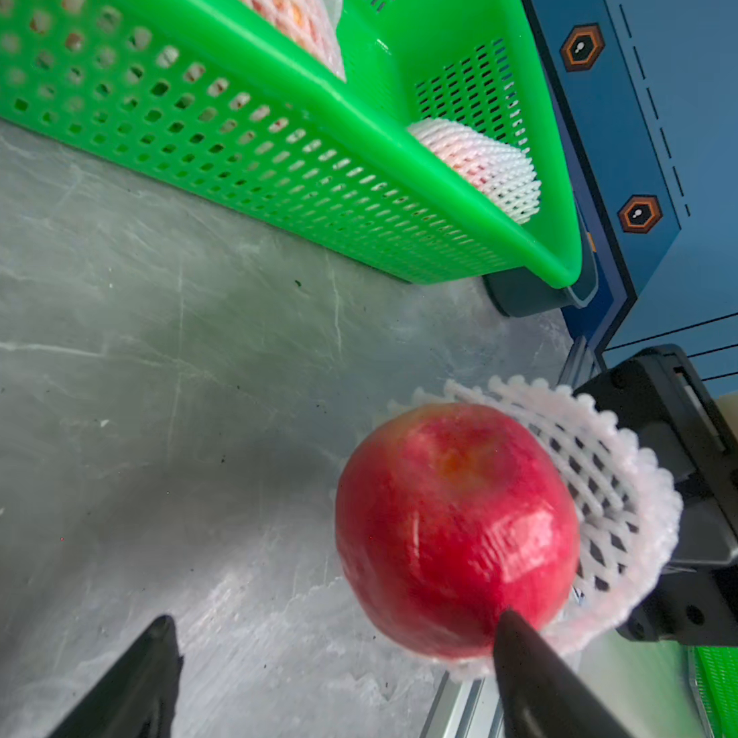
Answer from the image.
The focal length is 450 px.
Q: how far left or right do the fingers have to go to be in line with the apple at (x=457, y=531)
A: Maybe 0.025 m to the right.
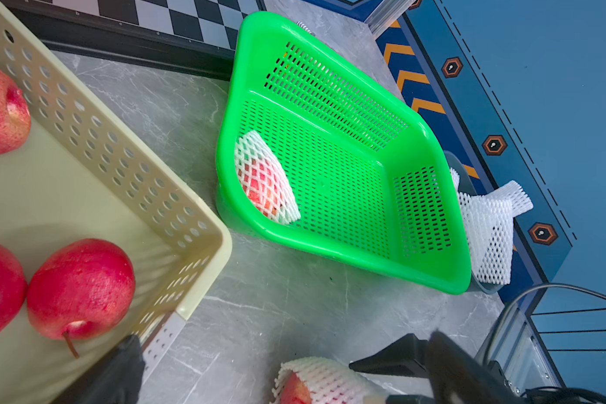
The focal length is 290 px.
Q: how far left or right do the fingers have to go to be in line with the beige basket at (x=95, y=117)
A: Maybe 0.136 m to the left.
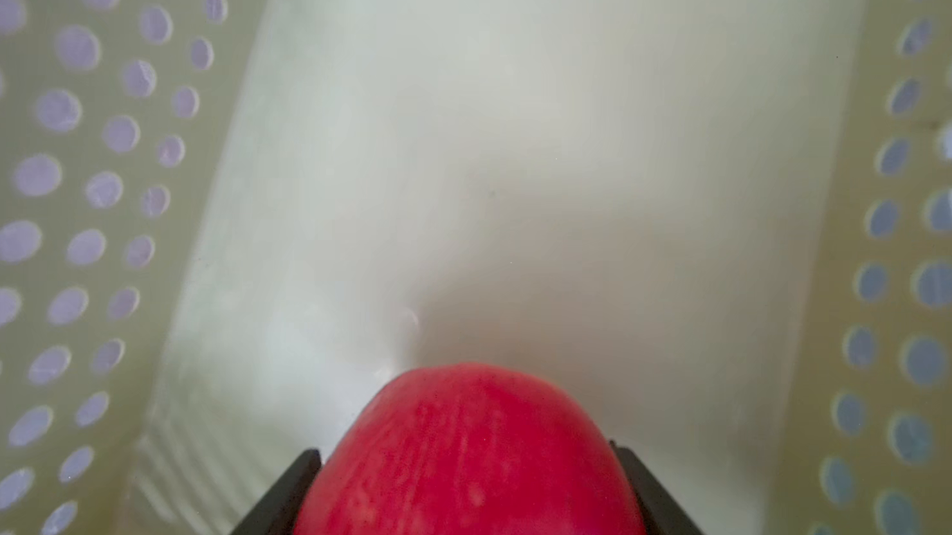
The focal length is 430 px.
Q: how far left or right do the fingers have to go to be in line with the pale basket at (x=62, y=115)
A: Maybe 0.097 m to the left.
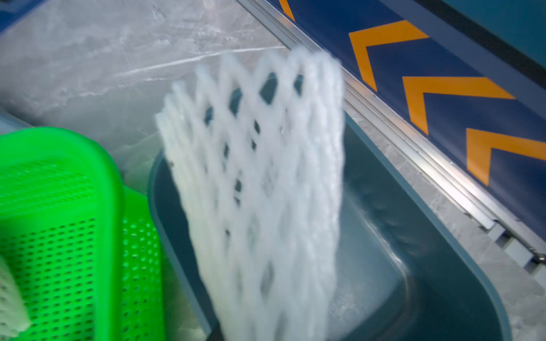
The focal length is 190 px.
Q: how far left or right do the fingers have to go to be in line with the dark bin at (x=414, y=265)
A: Maybe 0.129 m to the right.
